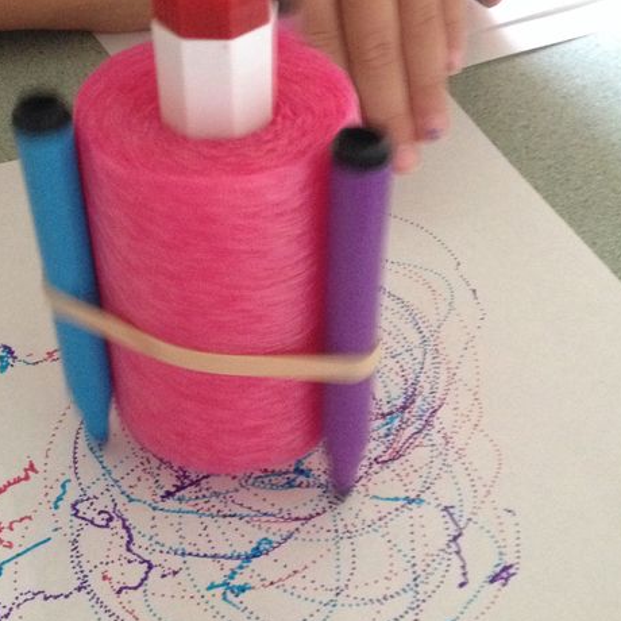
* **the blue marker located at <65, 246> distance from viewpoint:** 371 mm
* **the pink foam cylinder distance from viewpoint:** 350 mm
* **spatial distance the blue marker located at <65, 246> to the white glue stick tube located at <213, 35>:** 73 mm
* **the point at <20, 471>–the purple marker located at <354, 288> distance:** 124 mm
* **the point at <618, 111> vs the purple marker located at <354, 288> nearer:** The purple marker located at <354, 288>
